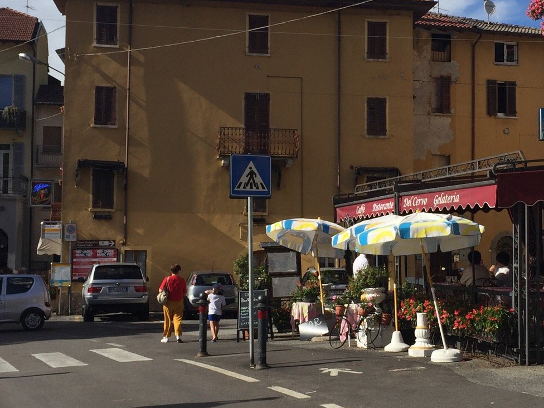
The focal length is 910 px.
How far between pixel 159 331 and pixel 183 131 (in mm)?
12920

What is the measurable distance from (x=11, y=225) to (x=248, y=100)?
18.1 metres

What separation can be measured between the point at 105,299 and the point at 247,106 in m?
10.9

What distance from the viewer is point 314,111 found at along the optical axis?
122 ft

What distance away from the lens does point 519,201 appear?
535 inches

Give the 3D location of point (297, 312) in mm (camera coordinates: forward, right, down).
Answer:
(21455, 605, 2533)

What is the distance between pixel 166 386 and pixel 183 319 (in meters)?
18.4

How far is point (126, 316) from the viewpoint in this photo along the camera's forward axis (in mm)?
32305

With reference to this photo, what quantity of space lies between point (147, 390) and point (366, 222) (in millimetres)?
5911

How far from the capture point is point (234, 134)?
3646cm

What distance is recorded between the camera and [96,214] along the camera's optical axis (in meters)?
35.6

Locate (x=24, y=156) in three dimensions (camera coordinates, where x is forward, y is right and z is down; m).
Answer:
(49.45, -12.99, -2.53)

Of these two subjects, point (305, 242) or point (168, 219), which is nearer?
point (305, 242)

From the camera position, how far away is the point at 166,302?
69.8ft

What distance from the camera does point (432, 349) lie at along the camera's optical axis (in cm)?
1543

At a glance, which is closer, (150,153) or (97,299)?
(97,299)

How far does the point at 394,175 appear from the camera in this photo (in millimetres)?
37748

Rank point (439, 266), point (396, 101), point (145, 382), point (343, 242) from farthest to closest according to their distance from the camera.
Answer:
point (396, 101) → point (439, 266) → point (343, 242) → point (145, 382)

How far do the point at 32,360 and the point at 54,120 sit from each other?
111 ft

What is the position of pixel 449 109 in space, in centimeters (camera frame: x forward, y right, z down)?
(3873, 763, -406)

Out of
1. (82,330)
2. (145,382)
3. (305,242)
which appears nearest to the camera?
(145,382)

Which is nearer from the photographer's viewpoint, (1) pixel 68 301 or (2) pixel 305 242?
(2) pixel 305 242

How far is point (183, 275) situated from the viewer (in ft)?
118
